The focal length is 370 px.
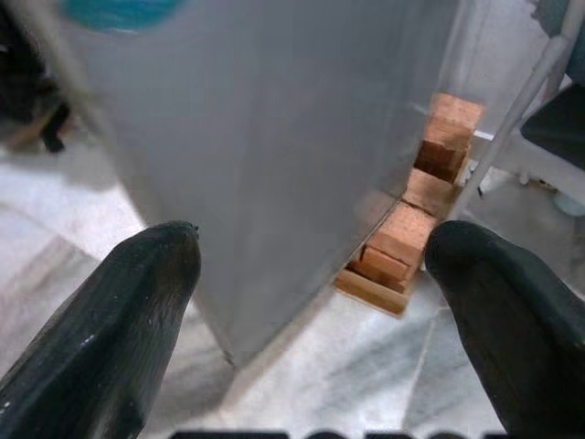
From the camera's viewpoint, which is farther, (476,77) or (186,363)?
(476,77)

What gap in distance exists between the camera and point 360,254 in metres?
0.78

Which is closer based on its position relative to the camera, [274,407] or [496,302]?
[496,302]

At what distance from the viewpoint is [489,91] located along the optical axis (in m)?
0.91

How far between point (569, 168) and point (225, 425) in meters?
0.70

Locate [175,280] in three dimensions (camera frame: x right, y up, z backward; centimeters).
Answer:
(-2.7, -1.4, -8.6)

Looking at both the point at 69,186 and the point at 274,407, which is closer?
the point at 274,407

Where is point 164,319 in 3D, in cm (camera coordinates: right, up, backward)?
(-2.8, -2.2, -8.2)

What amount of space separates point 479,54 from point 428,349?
677mm

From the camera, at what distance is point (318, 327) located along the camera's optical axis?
787 mm

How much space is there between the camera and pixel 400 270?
29.35 inches

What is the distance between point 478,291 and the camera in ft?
0.27

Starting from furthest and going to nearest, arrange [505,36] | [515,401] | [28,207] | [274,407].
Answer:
[28,207] → [505,36] → [274,407] → [515,401]

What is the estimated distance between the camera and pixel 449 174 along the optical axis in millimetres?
868

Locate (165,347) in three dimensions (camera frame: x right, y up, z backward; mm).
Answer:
(-29, -29, -86)

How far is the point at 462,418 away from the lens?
2.199 feet

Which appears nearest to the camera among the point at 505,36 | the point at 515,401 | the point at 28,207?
the point at 515,401

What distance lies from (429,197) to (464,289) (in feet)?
2.33

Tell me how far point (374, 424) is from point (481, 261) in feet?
2.30

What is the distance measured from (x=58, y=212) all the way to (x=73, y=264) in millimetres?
198

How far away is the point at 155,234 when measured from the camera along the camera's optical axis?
0.08 metres

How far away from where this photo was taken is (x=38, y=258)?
92.3 centimetres

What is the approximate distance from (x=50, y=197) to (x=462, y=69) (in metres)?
1.15
